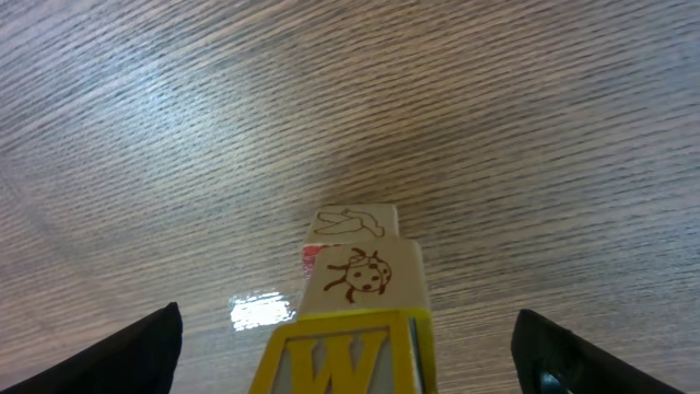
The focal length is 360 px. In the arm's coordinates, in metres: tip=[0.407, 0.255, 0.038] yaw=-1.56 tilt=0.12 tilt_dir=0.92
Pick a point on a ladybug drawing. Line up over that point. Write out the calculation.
Ladybug drawing: pixel (368, 269)
Where the gripper would land: (358, 243)
Offset right in the picture ≈ 0.005 m
Offset up in the picture ≈ 0.019 m, after correcting for the viewing angle (in raw pixels, the point is below the landing spot)
Picture right, in the arm's axes = (cos(yaw), sin(yaw)) = (cos(-1.56), sin(-1.56)) = (0.011, -1.000)
Picture up, in the arm's axes = (-sin(yaw), cos(yaw)) = (1.000, 0.011)
Move = offset right × picture right + offset up × picture up = 0.005 × (0.011, -1.000) + 0.019 × (1.000, 0.011) = (0.019, -0.005) m
Goal = tip + move = (0.407, 0.255) + (0.019, -0.005) = (0.426, 0.250) m
Length of the move = √(0.019² + (-0.005)²) = 0.01965 m
Lined up before the move (within 0.02 m)? 0.01965 < 0.02, so yes
